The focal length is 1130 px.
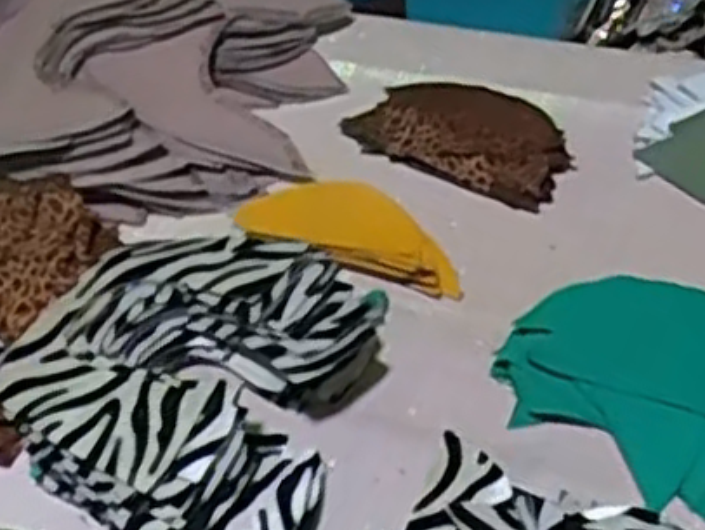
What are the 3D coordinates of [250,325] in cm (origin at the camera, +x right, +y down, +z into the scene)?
(-5.1, 3.1, 57.5)

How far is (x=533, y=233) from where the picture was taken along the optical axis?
2.208ft

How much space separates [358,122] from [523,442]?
0.252 m

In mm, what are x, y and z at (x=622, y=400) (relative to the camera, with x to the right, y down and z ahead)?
(137, 68, 574)

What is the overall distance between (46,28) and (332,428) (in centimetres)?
33.7

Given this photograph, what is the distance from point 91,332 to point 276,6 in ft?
0.925

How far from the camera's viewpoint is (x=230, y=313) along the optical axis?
583 millimetres

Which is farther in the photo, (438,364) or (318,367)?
(438,364)

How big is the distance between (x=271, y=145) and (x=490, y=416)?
235mm

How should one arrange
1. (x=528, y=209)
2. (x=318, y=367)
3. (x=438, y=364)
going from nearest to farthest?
1. (x=318, y=367)
2. (x=438, y=364)
3. (x=528, y=209)

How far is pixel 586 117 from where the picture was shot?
715 mm

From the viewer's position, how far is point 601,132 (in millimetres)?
708

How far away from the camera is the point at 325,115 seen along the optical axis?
74.9 cm

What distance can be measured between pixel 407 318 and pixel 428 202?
0.088 m

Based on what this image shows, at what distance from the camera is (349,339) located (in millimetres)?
560

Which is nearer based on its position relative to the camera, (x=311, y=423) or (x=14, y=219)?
(x=311, y=423)

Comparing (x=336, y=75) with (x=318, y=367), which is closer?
(x=318, y=367)

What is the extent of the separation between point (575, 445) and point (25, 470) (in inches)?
11.07

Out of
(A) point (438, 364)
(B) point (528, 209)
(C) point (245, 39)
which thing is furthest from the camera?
(C) point (245, 39)

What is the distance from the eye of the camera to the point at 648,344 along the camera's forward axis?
588 mm

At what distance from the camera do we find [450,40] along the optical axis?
778mm

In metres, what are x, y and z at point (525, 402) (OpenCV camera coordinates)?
(0.089, 0.070, 0.583)

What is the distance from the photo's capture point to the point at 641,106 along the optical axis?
0.711 m
